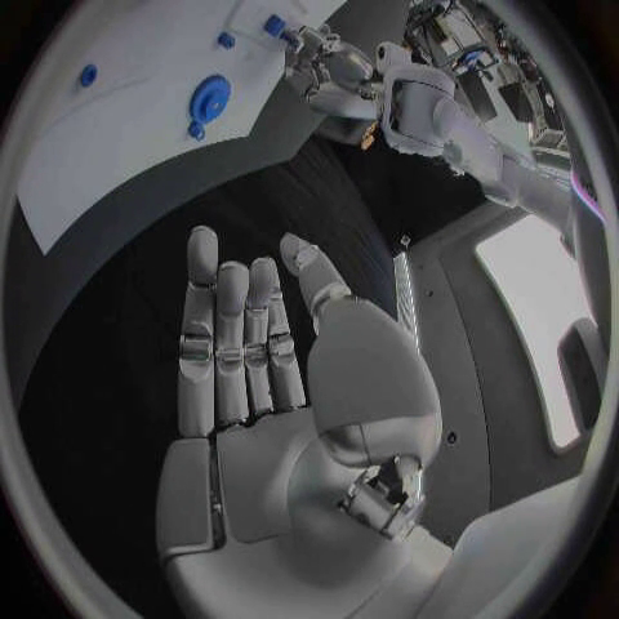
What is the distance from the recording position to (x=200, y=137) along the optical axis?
0.544ft

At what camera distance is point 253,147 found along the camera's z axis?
35.9 centimetres

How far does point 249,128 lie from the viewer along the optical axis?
0.890 ft

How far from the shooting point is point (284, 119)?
0.349 metres

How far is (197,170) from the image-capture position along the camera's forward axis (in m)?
0.254

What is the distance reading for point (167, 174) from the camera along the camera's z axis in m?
0.188
